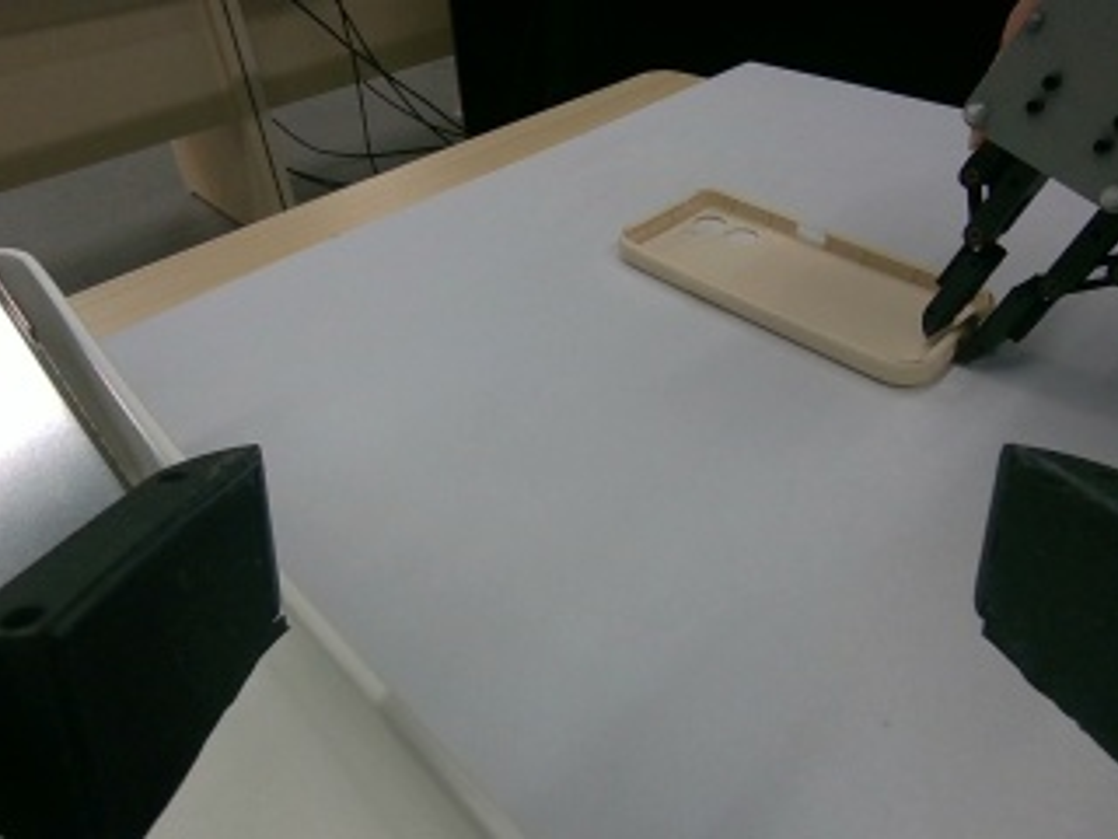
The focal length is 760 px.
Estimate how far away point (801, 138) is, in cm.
50.1
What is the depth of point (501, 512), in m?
0.270
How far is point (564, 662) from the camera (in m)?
0.224
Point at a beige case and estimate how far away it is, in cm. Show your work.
Location: (836, 295)
Opposite edges: (640, 224), (957, 346)
Apparent span = √((957 - 640)² + (346 - 224)²) = 340 px
Physical span ≈ 17.0 cm
Depth = focal length · physical span / apparent span = 760 · 17.0 / 340 = 38.0 cm
